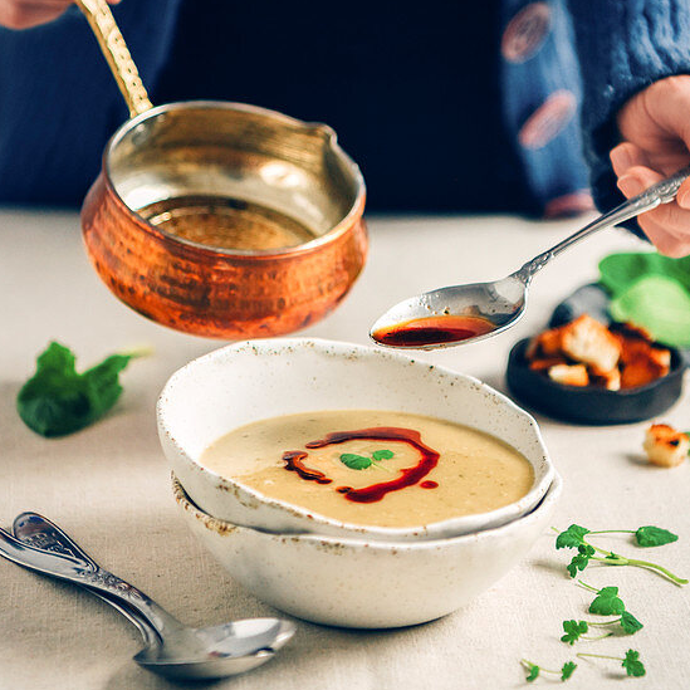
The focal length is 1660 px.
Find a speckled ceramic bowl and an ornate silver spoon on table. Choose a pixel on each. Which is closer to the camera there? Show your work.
Speckled ceramic bowl: pixel (327, 387), depth ≈ 70.2 cm
Ornate silver spoon on table: pixel (138, 607), depth ≈ 60.5 cm
Compare the depths: 60.5 < 70.2
Closer: ornate silver spoon on table
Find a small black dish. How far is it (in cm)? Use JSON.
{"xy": [592, 395], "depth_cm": 75.8}
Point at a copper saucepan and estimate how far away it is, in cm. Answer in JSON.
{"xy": [209, 192], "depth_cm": 78.3}
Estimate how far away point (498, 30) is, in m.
1.01
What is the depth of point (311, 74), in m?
1.02
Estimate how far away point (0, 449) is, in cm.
73.0
